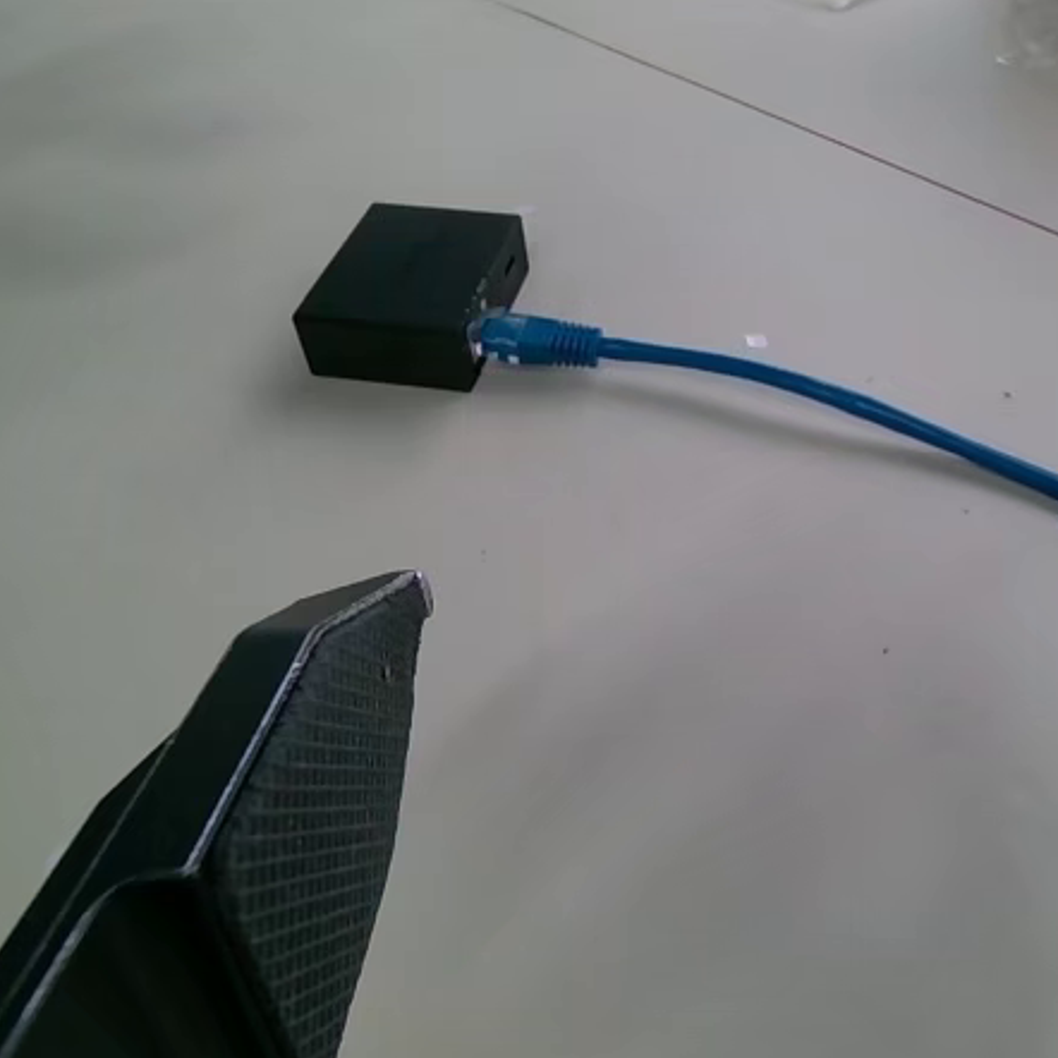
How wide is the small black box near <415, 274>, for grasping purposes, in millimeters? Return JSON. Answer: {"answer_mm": 46}
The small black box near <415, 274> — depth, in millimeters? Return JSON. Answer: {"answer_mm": 229}
